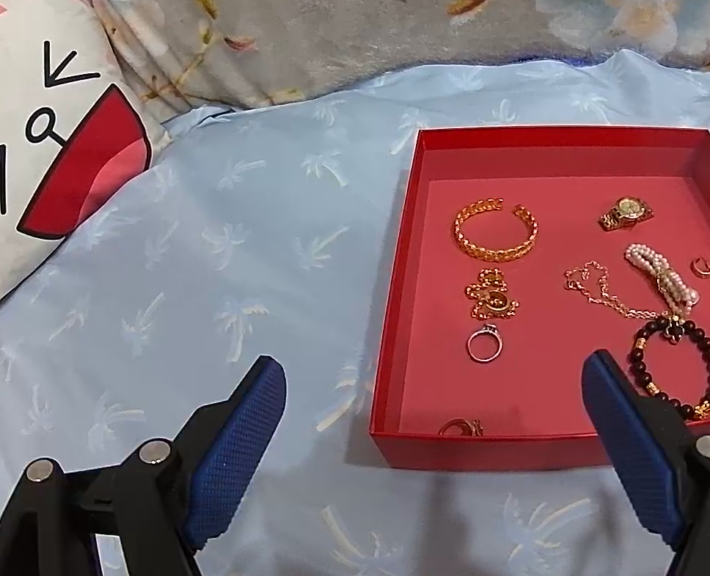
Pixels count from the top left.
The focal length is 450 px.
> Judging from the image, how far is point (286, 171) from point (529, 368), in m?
0.267 m.
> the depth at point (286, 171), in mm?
391 mm.
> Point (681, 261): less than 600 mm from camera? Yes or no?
Yes.
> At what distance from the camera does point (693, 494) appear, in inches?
2.2 in.
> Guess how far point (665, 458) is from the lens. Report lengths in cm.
6.3 cm.
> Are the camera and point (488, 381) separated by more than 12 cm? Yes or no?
Yes.
